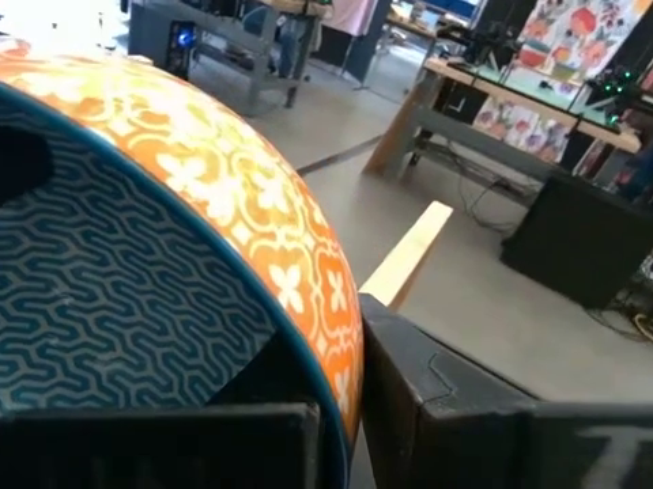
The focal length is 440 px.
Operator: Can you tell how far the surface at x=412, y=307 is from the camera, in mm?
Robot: Its depth is about 2092mm.
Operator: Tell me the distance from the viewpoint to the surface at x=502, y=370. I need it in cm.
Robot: Around 193cm.
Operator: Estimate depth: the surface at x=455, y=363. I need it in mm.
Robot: It's roughly 72mm from the lens.
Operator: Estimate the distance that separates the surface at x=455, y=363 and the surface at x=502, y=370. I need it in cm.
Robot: That's roughly 206cm.
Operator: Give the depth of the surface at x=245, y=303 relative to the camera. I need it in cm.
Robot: I'd say 12cm.
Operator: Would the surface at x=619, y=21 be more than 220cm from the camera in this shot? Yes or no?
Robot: Yes
